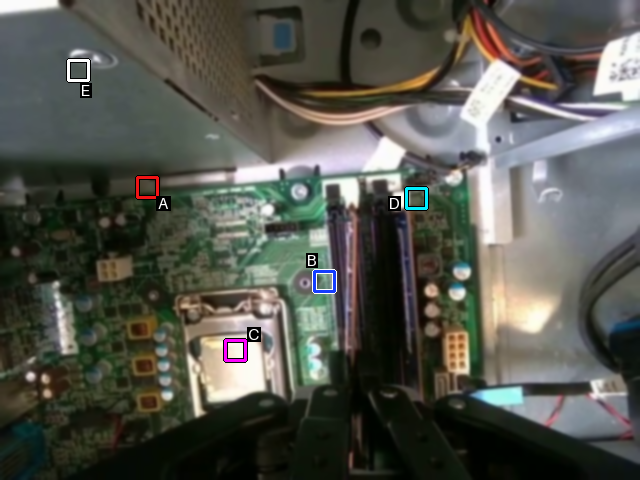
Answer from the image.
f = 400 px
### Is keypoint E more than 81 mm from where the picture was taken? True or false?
False.

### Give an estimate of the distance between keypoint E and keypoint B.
141 mm.

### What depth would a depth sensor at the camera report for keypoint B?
190 mm.

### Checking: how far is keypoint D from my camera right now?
186 mm.

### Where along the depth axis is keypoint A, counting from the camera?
195 mm.

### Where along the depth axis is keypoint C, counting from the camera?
189 mm.

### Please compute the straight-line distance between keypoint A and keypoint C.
91 mm.

